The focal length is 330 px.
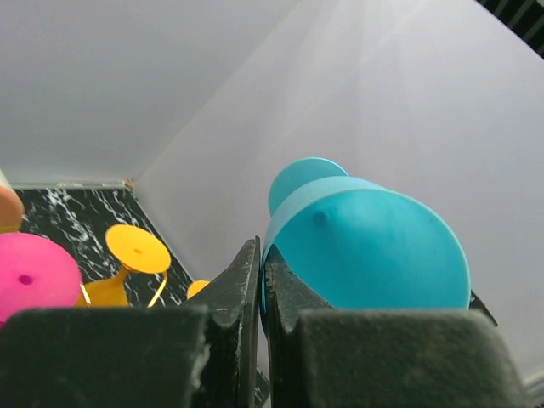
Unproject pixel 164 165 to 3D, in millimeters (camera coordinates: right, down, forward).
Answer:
(-313, -126, 1026)

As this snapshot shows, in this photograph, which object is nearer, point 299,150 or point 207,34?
point 207,34

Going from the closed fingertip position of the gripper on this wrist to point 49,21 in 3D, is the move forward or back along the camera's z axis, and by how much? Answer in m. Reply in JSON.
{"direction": "forward", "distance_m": 0.378}

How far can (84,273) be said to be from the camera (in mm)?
689

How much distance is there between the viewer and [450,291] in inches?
5.05

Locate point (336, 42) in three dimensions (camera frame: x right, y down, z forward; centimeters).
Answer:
(17.1, -39.9, 80.4)

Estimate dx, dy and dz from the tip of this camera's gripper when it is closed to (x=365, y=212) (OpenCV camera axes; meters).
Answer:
(0.050, -0.016, 0.011)

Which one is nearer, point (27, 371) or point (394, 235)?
point (27, 371)

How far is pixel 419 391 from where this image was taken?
0.094 ft

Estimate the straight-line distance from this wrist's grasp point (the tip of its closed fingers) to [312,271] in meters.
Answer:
0.033

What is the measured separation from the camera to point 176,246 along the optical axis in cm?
100.9

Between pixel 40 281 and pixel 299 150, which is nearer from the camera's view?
pixel 40 281

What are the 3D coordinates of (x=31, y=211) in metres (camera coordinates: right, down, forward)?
(-0.497, 0.011, 0.698)

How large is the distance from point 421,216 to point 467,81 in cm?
71.7

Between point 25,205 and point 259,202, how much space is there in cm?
53.4

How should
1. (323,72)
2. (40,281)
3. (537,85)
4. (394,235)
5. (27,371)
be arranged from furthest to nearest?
(323,72)
(537,85)
(40,281)
(394,235)
(27,371)

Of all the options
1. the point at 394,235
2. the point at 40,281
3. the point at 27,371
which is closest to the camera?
the point at 27,371

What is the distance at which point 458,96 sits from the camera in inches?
27.64

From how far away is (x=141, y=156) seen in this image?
977mm

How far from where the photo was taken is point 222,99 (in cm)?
93.9

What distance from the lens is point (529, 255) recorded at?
680 millimetres

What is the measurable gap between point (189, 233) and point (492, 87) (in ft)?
2.723

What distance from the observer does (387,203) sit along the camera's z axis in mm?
148

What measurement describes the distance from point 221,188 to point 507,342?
769mm

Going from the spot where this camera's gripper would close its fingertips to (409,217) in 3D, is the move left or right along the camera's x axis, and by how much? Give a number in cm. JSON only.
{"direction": "right", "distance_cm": 6.3}

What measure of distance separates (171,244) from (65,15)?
62.5 cm

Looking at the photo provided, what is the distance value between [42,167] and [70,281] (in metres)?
0.639
